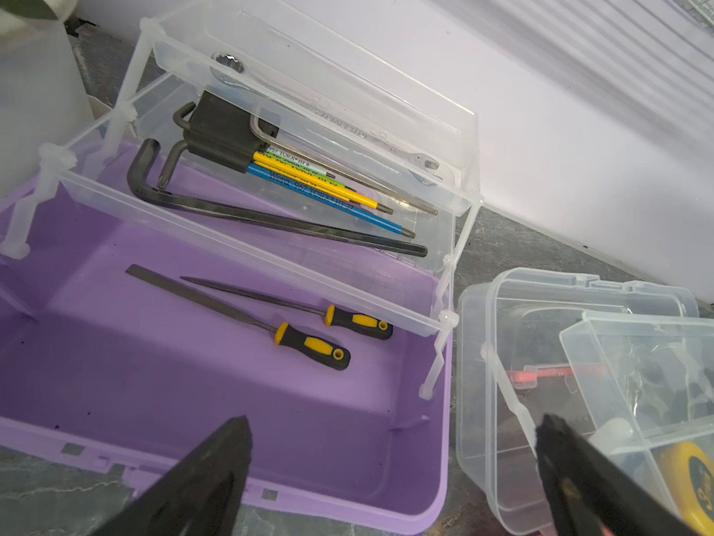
### distance from camera to the spot at x=200, y=62? [cm] Roughly is fine.
Around 19 centimetres.

### Report the depth value at the spot at x=32, y=138. [cm] Roughly is fine.
Around 18 centimetres.

### Which is the far one, the spot at x=524, y=236 or the spot at x=258, y=185?
The spot at x=524, y=236.

### Which sits in front relative to the camera, the spot at x=591, y=44 or the spot at x=175, y=45?
The spot at x=175, y=45.

### Tell me how far into the scene the spot at x=411, y=184 sits, measured from the camera. [cm] Roughly is fine.
Around 22 centimetres.

### how far between the spot at x=32, y=138 and the spot at x=258, y=185
[cm] Roughly is fine.
Around 11 centimetres.

### How far from the spot at x=200, y=62 is the spot at x=411, y=184? [cm] Roughly is fine.
Around 15 centimetres.

